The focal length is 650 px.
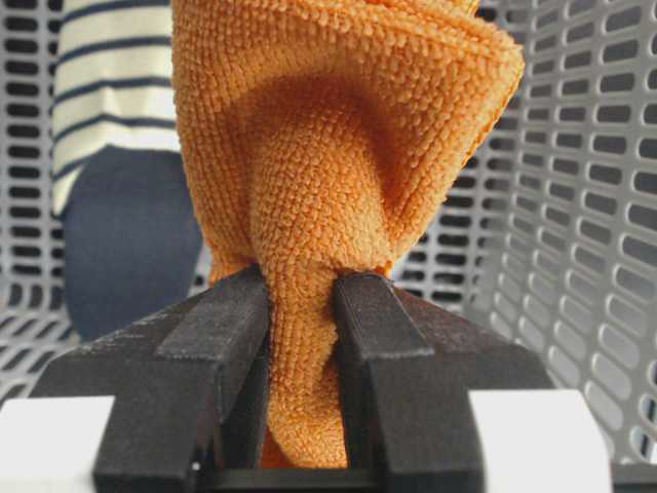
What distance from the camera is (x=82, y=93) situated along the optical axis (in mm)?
334

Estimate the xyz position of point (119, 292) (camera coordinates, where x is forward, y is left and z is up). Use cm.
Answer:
(34.4, 10.4, -2.6)

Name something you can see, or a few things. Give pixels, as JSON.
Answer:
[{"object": "orange cloth", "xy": [340, 154]}, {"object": "shopping basket", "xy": [585, 204]}]

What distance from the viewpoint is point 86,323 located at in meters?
0.347

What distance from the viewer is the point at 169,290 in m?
0.342

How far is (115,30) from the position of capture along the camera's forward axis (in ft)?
1.081

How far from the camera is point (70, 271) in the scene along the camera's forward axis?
348 millimetres

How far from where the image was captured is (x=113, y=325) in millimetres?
344

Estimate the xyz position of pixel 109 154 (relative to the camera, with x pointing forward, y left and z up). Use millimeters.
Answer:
(333, 106, 45)

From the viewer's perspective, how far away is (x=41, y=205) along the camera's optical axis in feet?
1.300

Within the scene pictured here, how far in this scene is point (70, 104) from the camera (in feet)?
1.104
